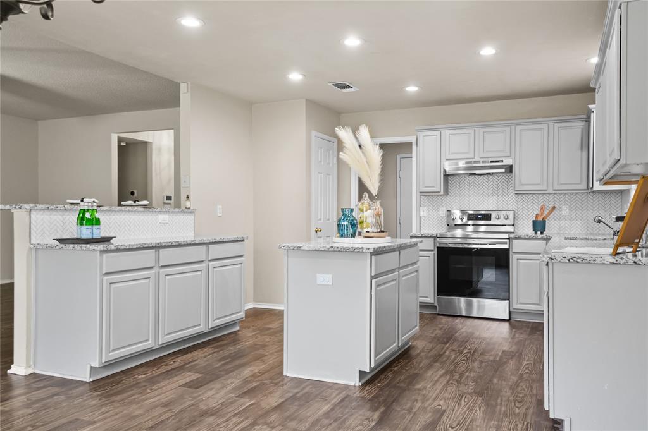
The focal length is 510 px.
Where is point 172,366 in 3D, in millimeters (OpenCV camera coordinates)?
(-1086, 1086, 3689)

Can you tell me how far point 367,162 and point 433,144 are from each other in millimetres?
2764

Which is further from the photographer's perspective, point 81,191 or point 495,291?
point 81,191

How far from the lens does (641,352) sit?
230 centimetres

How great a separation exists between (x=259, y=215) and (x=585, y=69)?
3795 millimetres

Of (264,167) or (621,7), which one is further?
(264,167)

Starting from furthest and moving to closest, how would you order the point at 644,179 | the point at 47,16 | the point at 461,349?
the point at 461,349
the point at 644,179
the point at 47,16

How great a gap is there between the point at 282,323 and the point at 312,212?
1500 mm

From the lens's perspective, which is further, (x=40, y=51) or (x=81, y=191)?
(x=81, y=191)

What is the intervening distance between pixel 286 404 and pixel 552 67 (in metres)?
3.81

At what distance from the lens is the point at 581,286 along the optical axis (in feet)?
7.97

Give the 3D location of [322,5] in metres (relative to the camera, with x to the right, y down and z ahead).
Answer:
(-0.01, -1.36, 3.33)

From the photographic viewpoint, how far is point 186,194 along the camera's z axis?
524 centimetres

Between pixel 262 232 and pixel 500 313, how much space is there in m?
2.85

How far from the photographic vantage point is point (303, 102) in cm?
603

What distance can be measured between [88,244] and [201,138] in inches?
88.4

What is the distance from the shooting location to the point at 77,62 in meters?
5.14

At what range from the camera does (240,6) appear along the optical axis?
11.0 feet

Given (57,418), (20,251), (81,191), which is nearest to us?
(57,418)

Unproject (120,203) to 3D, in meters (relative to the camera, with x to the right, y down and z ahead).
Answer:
(-3.42, -0.20, 8.66)

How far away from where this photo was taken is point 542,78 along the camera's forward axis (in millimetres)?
5109

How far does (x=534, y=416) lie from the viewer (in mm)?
2799

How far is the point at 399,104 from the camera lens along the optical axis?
20.9 ft
